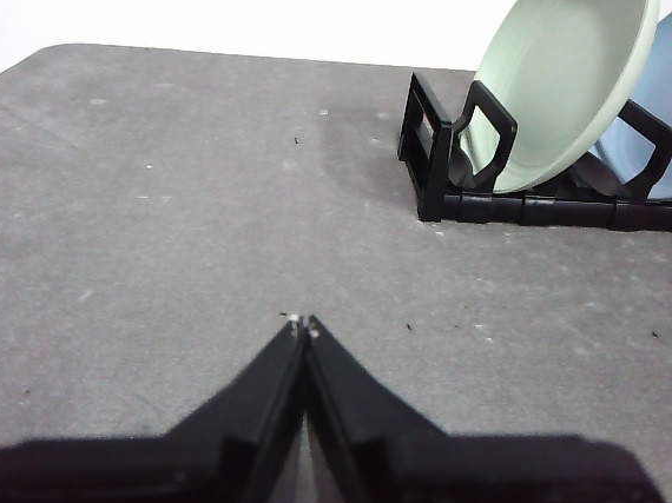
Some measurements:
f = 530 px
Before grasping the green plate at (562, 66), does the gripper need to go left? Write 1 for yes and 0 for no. 0
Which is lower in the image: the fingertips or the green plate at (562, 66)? the fingertips
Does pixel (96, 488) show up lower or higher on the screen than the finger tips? lower
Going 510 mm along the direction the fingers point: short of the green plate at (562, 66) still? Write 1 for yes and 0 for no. 0
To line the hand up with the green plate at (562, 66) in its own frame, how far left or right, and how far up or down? right by 201 mm; up by 41 mm
